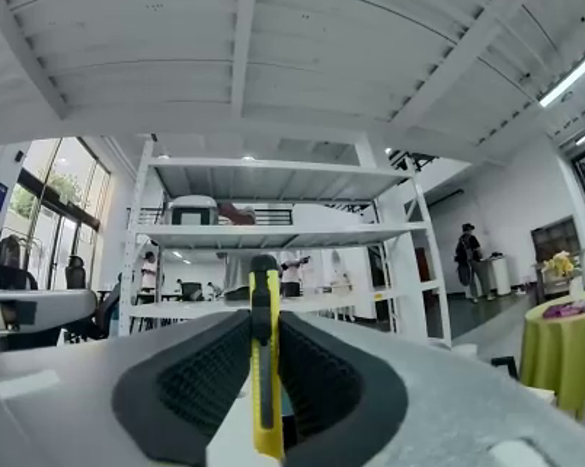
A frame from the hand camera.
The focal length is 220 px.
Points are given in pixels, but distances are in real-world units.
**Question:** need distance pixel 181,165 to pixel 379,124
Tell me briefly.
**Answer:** Roughly 2.23 m in a straight line.

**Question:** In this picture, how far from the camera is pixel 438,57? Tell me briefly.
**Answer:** Approximately 1.45 m.

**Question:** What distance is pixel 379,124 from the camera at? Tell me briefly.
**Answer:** 2.31 m or so.

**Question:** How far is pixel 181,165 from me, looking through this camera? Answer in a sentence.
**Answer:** Pixel 181,165 sits about 1.09 m away.

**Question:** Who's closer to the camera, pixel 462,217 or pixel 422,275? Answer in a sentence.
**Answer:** The nearer one is pixel 462,217.

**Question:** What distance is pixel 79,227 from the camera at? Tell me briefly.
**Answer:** Approximately 4.06 m.

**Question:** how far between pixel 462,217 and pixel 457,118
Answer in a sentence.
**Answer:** It comes to 2.43 m.

